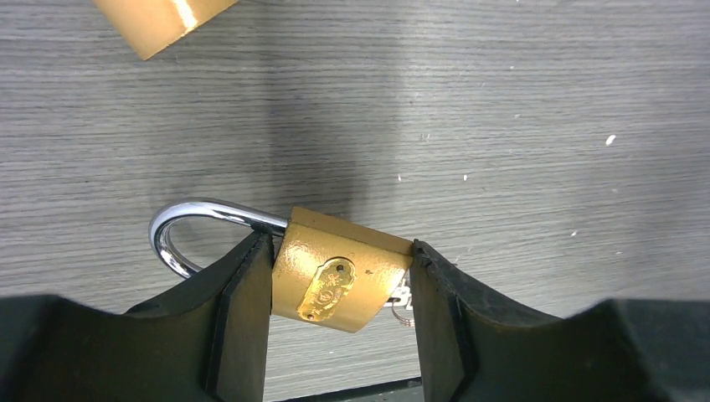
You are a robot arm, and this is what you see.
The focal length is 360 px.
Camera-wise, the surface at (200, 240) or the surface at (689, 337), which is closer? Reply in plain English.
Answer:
In the comparison between the surface at (200, 240) and the surface at (689, 337), the closer to the camera is the surface at (689, 337).
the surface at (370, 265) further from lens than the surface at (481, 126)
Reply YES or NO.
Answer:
NO.
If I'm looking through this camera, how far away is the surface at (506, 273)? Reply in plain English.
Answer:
In this image, the depth of the surface at (506, 273) is roughly 9.0 inches.
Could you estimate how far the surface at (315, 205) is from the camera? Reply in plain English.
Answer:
Seen from the camera, the surface at (315, 205) lies at a depth of 6.7 inches.
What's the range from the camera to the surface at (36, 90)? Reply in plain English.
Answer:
The distance from the camera to the surface at (36, 90) is 4.8 inches.
